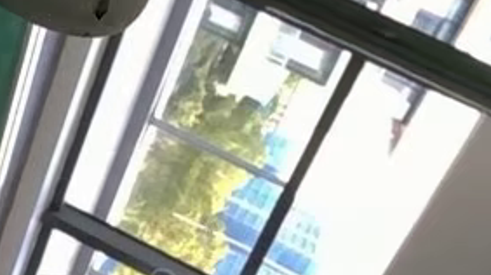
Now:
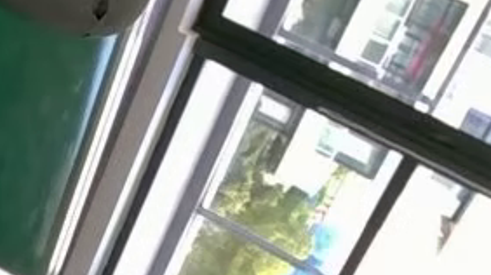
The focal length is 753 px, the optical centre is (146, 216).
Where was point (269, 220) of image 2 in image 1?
[223, 130]
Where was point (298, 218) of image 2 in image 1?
[252, 127]
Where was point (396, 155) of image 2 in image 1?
[345, 56]
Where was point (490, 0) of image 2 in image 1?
out of view
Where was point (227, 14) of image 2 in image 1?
out of view
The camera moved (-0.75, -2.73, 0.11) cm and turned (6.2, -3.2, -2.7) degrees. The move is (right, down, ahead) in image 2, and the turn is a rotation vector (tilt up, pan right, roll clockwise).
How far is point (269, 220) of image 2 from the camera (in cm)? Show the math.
Match in image 1: (223, 130)
Lens distortion: small
Corrected for the turn = (223, 130) rotated by (-6.2, 3.2, 2.7) degrees = (267, 216)
Parallax in y = 216 - 220 = -4 px, too small to triangulate
Estimated depth ~ 318.3 cm
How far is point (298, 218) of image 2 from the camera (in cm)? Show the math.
Match in image 1: (252, 127)
Lens distortion: small
Corrected for the turn = (252, 127) rotated by (-6.2, 3.2, 2.7) degrees = (297, 215)
Parallax in y = 215 - 218 = -3 px, too small to triangulate
Estimated depth ~ 313.5 cm
